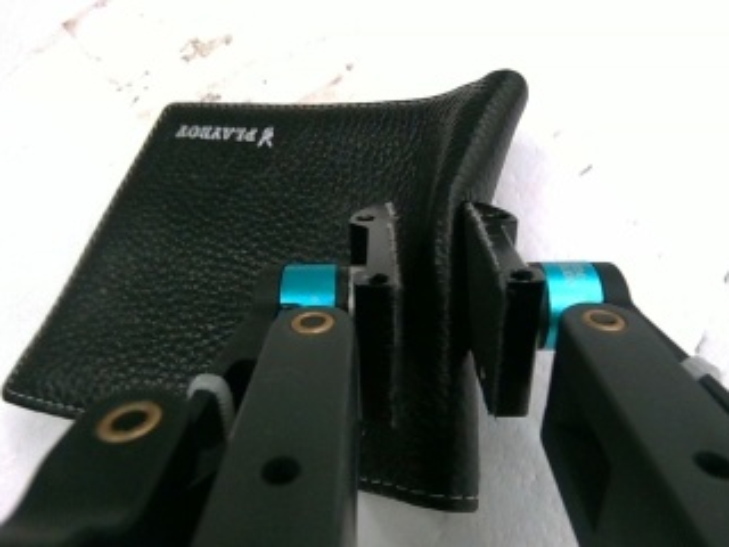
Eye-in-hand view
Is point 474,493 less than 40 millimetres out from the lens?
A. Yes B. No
B
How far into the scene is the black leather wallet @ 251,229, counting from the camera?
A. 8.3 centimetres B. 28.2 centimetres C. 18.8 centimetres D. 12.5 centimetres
D
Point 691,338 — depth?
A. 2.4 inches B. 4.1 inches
B
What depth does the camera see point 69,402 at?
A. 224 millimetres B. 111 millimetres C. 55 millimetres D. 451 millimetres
B
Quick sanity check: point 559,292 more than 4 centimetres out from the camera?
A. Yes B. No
A
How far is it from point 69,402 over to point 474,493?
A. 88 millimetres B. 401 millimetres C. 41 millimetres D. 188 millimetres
A
